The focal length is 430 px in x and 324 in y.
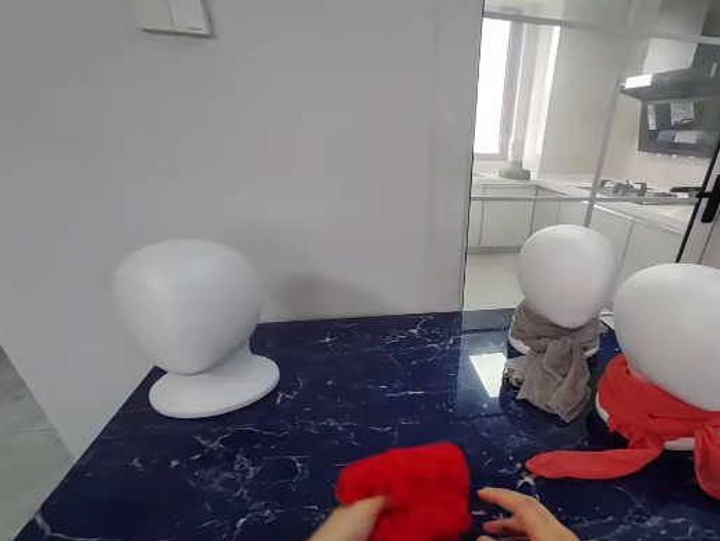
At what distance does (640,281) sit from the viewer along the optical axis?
0.46 m

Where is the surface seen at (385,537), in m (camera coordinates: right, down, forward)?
(0.021, 0.279, 0.338)

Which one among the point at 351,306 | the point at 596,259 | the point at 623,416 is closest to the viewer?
the point at 623,416

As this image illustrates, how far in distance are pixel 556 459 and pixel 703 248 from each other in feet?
3.58

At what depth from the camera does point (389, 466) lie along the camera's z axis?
37.7cm

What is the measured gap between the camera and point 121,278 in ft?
1.96

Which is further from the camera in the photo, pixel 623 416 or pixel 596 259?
pixel 596 259

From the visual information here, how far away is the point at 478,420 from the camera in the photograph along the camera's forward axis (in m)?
0.55

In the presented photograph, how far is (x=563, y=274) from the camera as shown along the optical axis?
612 millimetres

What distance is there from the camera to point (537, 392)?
1.882 ft

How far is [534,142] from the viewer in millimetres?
2972

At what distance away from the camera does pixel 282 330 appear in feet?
2.90

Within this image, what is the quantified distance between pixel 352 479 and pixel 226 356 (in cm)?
28.3

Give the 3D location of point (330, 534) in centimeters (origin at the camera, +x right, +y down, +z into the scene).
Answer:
(-2.0, 26.3, 33.2)

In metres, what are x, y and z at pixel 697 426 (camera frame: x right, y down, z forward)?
(0.377, 0.234, 0.406)

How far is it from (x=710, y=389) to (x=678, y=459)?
0.456ft

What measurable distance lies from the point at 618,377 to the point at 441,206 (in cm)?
48.9

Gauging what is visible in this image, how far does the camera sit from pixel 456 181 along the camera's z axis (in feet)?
2.51

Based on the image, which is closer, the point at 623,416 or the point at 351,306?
the point at 623,416

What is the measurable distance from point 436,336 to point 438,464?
43.4 cm

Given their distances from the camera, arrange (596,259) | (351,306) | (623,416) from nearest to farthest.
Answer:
(623,416)
(596,259)
(351,306)

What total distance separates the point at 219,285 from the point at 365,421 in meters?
0.30
